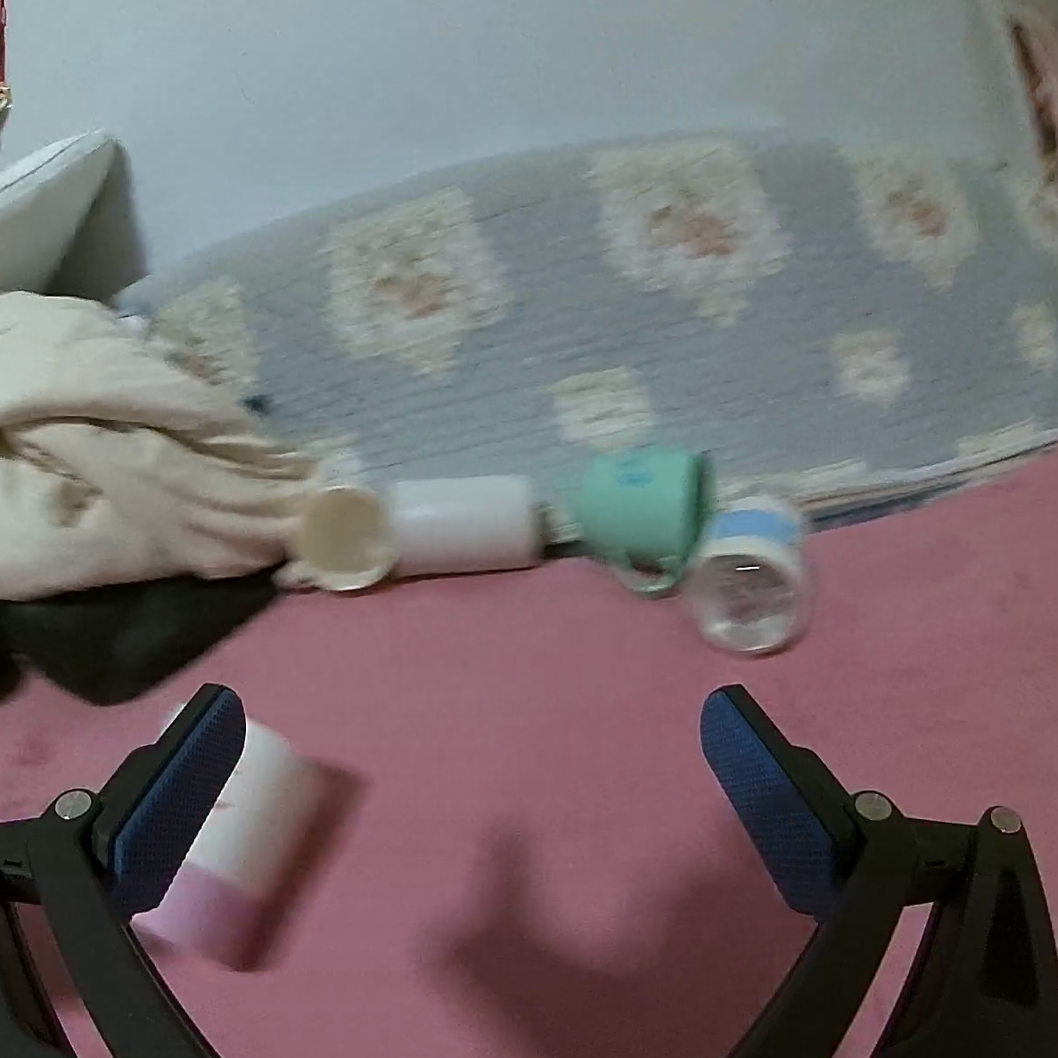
If the white cup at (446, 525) slides left in the image, does the sideways gap between it and the green mug get smaller?
no
If a detector's box slid from the green mug onto the white cup by mistake, did it slide right or left?
left
